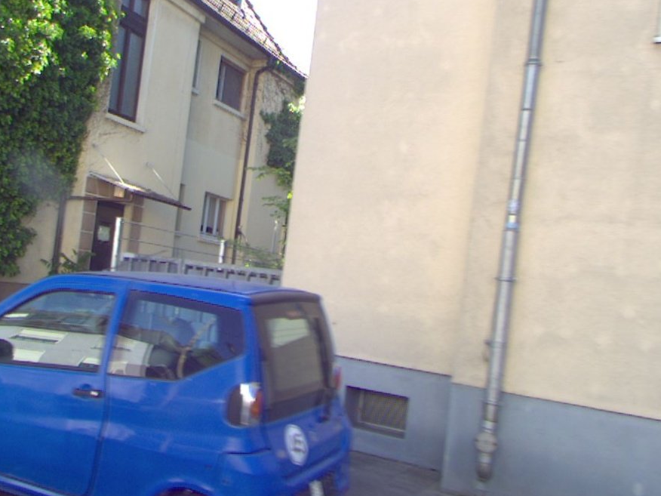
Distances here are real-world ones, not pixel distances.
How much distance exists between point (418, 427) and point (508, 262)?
1.85m

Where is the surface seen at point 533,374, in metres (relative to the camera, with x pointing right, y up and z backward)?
(1.58, -0.97, -6.18)

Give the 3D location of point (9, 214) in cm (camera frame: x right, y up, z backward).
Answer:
(-514, 54, -1137)

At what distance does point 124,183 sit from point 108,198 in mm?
406

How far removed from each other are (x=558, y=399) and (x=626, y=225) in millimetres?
1372

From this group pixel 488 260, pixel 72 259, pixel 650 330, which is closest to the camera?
pixel 650 330

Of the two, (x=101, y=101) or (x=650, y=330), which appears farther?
(x=101, y=101)

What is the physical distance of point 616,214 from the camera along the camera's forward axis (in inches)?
239

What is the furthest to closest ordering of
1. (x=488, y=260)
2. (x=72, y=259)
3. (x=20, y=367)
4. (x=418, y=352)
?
(x=72, y=259) > (x=418, y=352) > (x=488, y=260) > (x=20, y=367)

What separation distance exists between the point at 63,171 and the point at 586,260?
30.6 feet

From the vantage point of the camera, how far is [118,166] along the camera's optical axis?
531 inches

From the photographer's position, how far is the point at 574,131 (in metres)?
6.24

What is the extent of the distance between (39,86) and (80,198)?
2057 millimetres

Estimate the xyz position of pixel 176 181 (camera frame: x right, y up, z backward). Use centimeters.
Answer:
(-321, 134, -1530)

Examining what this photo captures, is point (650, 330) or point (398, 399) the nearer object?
point (650, 330)

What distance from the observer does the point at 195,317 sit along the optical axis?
3.64 meters

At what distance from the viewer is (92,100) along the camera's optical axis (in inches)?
499

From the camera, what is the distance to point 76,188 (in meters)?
12.7

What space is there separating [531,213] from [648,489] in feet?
7.09

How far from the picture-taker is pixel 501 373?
6.11 m

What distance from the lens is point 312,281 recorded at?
25.1 ft

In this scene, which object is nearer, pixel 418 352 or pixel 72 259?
pixel 418 352

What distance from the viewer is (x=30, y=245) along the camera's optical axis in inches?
479
